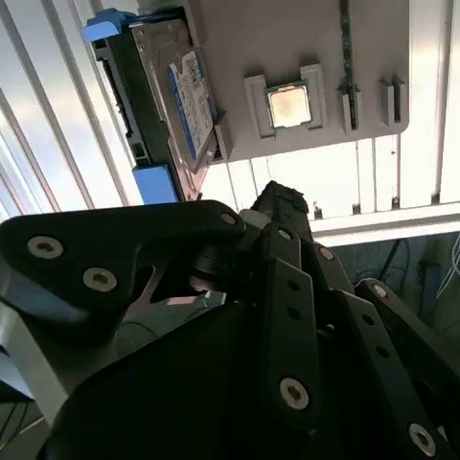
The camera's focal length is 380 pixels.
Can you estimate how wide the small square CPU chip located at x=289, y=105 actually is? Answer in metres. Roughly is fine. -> 0.03 metres
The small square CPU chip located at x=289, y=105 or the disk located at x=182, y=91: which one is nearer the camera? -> The disk
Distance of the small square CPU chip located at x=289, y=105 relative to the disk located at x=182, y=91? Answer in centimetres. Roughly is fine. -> 11 centimetres
